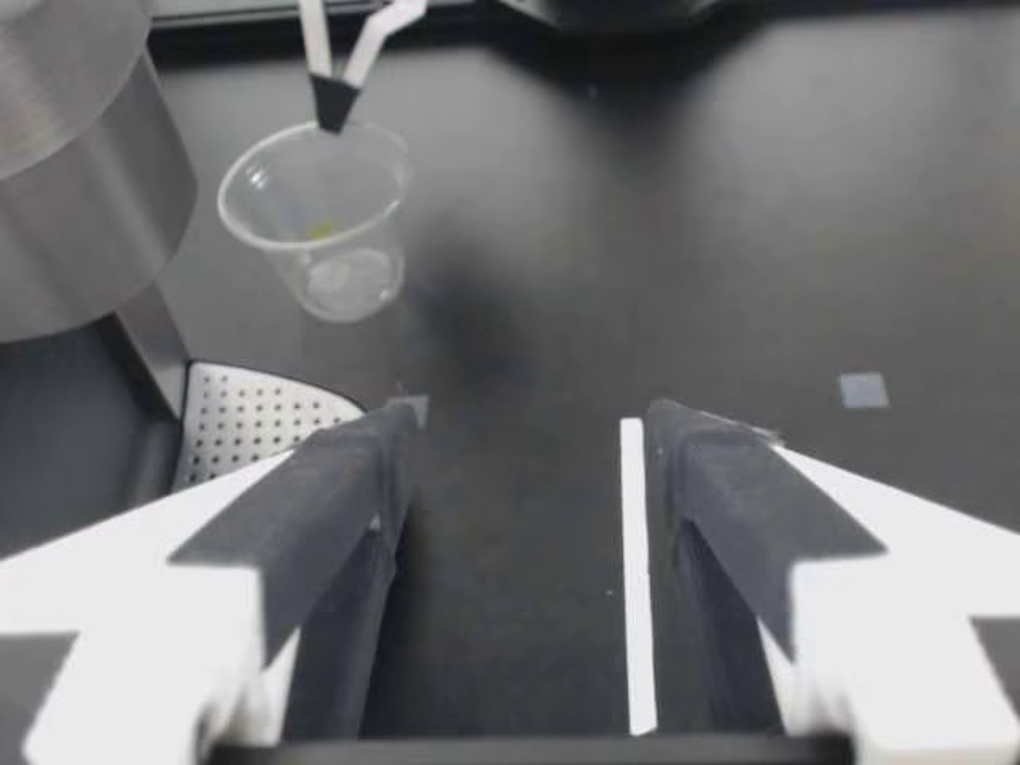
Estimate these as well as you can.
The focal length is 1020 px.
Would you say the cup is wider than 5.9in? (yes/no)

no

